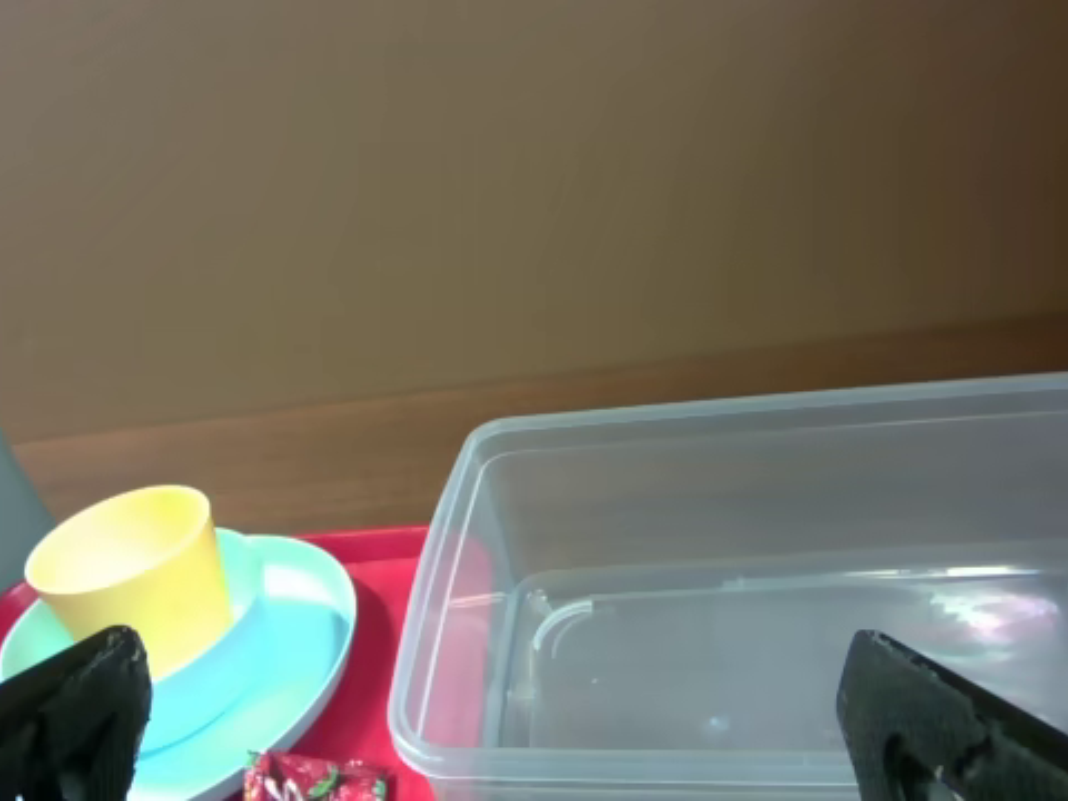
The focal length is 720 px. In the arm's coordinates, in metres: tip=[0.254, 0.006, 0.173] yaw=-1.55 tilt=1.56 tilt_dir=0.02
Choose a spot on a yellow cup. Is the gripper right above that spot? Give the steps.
Yellow cup: pixel (123, 568)
Where the gripper would land: below the image
Error right in the image ~ -0.180 m
Error up in the image ~ 0.180 m
Image right, in the arm's axes = (cos(yaw), sin(yaw)) = (cos(-1.55), sin(-1.55)) = (0.021, -1.000)
Image up, in the arm's axes = (-sin(yaw), cos(yaw)) = (1.000, 0.021)
Move = error right * image right + error up * image up = -0.180 * (0.021, -1.000) + 0.180 * (1.000, 0.021) = (0.176, 0.184) m
New position = tip + move = (0.254, 0.006) + (0.176, 0.184) = (0.430, 0.190) m
Distance to move = sqrt(0.176**2 + 0.184**2) = 0.255 m
Lined up (within 0.02 m)? 0.255 >= 0.02, so no
